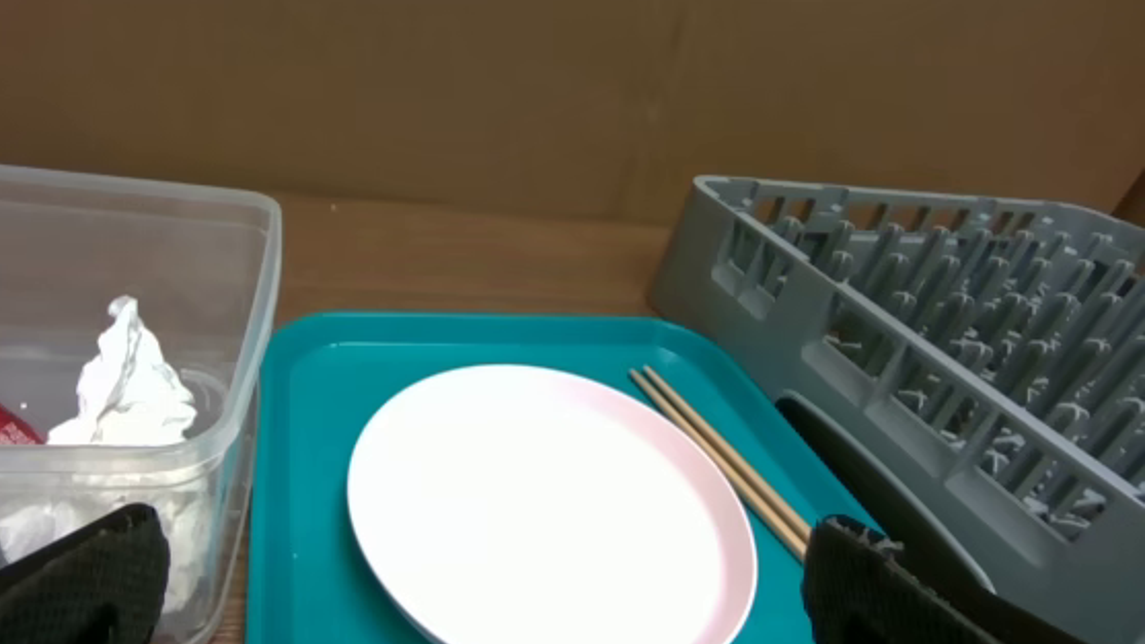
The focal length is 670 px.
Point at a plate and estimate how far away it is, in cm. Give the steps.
Position in the image: (549, 519)
Endpoints: (352, 519), (747, 519)
Size in pixels = 747 - 352 = 395 px
Real size ≈ 18.0 cm
Distance = focal length · real size / size in pixels = 670 · 18.0 / 395 = 30.5 cm
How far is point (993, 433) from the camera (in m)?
0.30
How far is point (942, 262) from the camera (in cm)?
60.4
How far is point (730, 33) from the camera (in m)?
0.59
